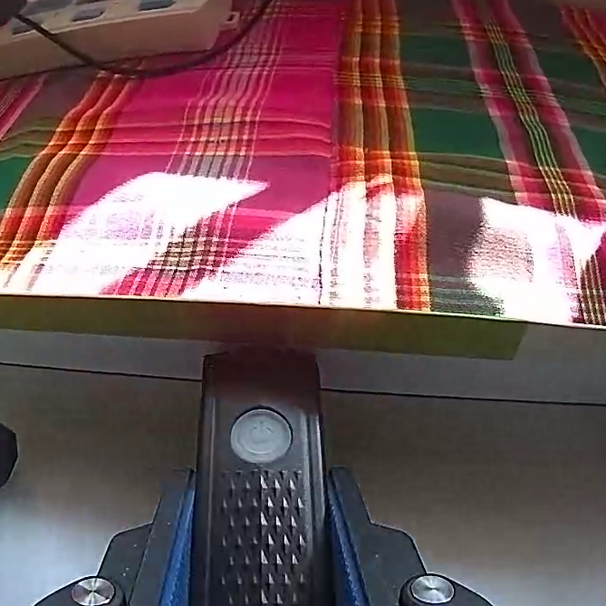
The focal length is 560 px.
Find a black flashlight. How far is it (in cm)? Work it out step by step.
Position in the image: (262, 490)
Endpoints: (195, 490), (324, 491)
Span in the image = √((324 - 195)² + (491 - 490)²) = 129 px
Physical span ≈ 2.6 cm
Depth = focal length × physical span / span in the image = 560 × 2.6 / 129 = 11.3 cm
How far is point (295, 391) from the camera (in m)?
0.122
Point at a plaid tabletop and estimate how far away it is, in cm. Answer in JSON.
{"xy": [259, 164], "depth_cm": 20.5}
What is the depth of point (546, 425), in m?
0.132
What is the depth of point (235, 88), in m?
0.240
